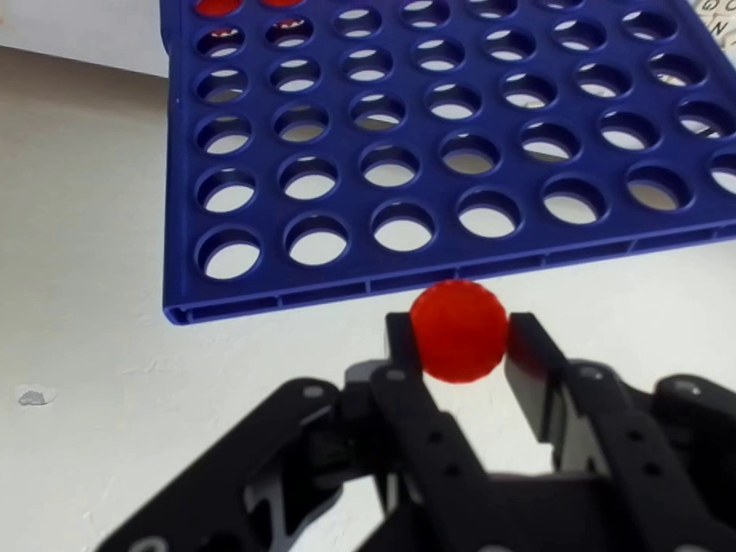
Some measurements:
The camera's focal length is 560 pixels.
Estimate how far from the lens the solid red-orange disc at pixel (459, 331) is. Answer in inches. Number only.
6.3

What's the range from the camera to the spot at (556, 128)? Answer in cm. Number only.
24.5

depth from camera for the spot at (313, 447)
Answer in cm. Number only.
11.3

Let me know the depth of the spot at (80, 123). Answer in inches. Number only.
16.3

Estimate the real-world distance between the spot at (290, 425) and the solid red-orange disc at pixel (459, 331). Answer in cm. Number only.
6.9

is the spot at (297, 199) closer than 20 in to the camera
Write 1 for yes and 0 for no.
1

